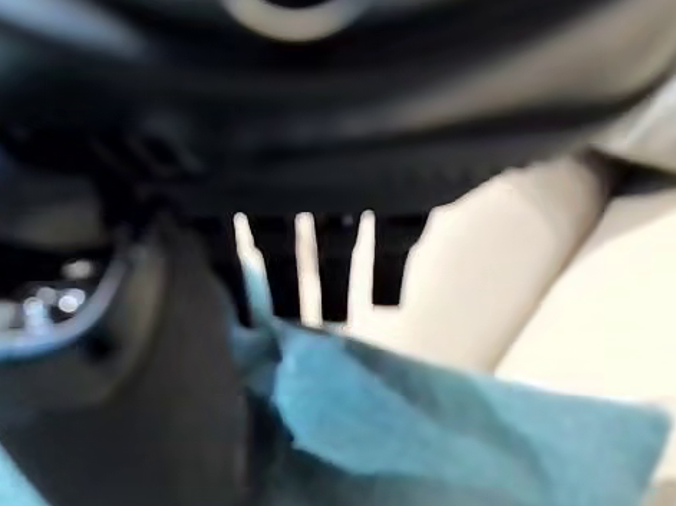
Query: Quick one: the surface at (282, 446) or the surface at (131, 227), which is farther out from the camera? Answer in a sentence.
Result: It would be the surface at (282, 446).
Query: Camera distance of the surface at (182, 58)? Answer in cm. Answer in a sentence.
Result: That's 4.8 centimeters.
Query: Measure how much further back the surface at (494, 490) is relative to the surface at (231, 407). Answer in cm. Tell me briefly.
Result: 4.8 centimeters more distance.
